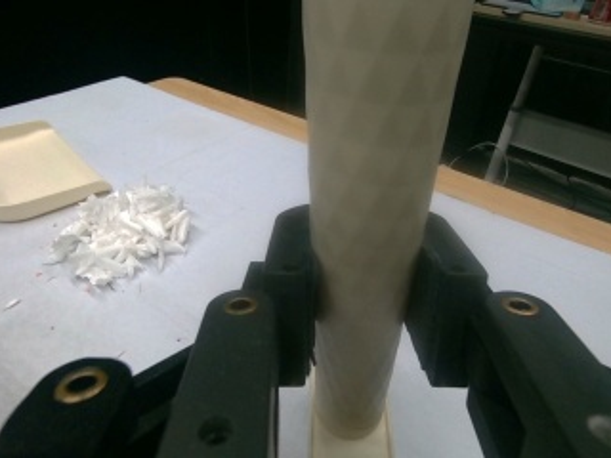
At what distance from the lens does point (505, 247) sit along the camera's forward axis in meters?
0.37

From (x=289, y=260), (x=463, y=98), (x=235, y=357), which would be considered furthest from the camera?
(x=463, y=98)

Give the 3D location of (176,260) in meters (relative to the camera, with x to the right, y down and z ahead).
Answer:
(-0.103, 0.025, 0.338)

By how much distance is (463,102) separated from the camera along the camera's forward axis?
5.525 feet

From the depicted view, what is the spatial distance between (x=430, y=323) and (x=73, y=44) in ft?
4.13

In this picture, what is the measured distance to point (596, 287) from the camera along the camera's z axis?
33.6cm

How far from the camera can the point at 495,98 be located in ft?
5.20

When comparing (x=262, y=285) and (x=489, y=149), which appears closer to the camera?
(x=262, y=285)

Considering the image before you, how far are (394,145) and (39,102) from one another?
0.65m

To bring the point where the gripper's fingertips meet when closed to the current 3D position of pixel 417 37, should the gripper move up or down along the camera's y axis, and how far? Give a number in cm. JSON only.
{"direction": "up", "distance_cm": 3.3}

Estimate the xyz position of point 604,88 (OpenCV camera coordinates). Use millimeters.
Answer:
(999, -470, 1332)

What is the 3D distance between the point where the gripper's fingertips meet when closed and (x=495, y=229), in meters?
0.33

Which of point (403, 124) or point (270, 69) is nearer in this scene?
point (403, 124)

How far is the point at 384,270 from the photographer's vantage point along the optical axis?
83 mm

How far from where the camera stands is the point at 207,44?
148.0 cm

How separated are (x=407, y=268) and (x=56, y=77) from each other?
48.14 inches

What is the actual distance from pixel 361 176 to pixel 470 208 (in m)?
0.39

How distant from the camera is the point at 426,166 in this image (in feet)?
0.24

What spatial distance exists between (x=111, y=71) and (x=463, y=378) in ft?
4.40

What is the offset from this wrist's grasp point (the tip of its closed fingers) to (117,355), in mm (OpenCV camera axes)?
(-132, 73, 153)

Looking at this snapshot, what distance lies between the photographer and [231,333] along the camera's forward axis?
0.212 ft

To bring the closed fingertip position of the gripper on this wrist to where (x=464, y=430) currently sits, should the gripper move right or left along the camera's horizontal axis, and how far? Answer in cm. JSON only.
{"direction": "right", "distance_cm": 7.9}

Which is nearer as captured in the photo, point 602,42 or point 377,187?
point 377,187

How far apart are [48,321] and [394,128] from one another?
0.30m

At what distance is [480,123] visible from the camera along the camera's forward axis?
1676 millimetres

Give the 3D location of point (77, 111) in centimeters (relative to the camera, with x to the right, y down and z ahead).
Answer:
(-30.0, -15.5, 55.8)

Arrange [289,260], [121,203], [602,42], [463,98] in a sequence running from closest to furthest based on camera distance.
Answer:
1. [289,260]
2. [121,203]
3. [602,42]
4. [463,98]
